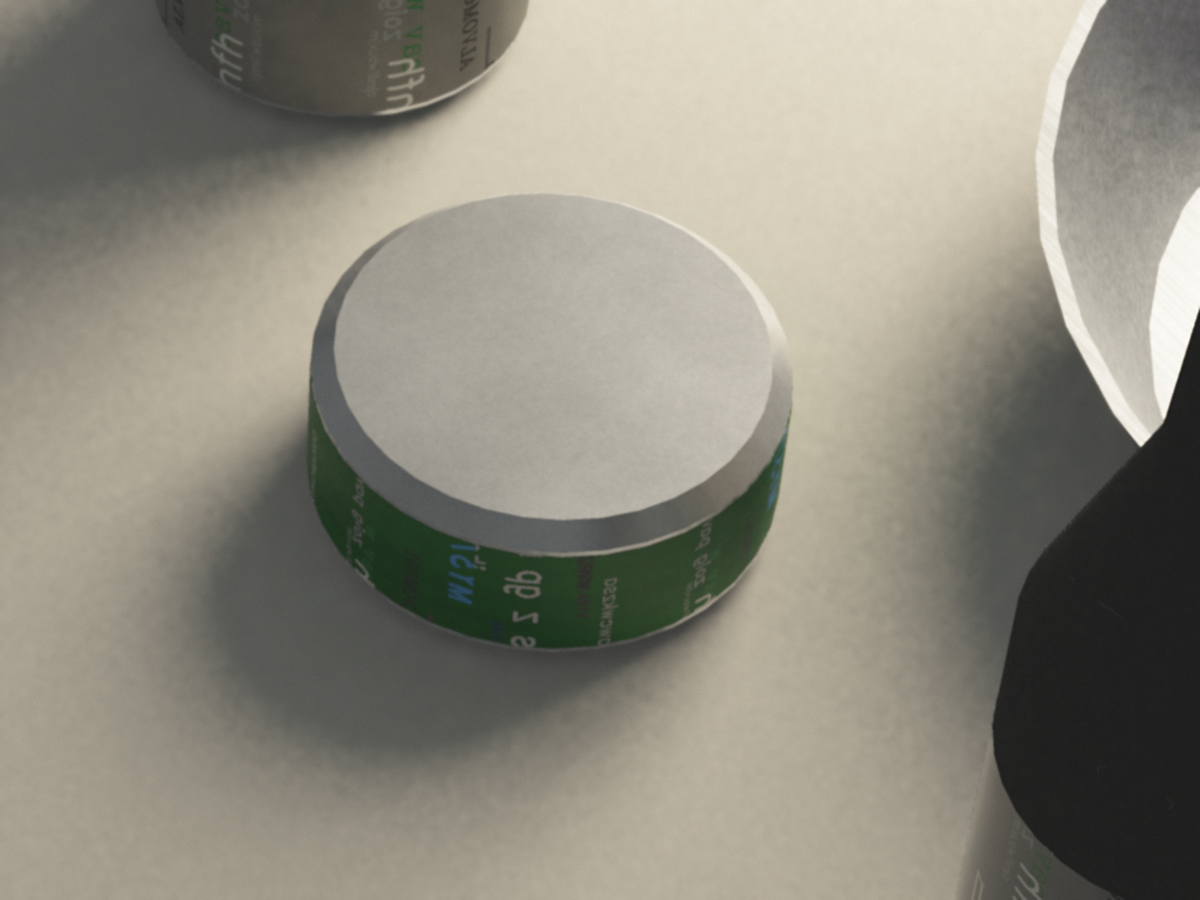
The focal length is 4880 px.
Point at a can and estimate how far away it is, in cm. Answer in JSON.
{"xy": [547, 421], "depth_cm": 84.2}
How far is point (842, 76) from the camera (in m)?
0.95
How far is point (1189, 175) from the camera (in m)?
0.93
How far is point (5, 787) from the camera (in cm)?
82.7
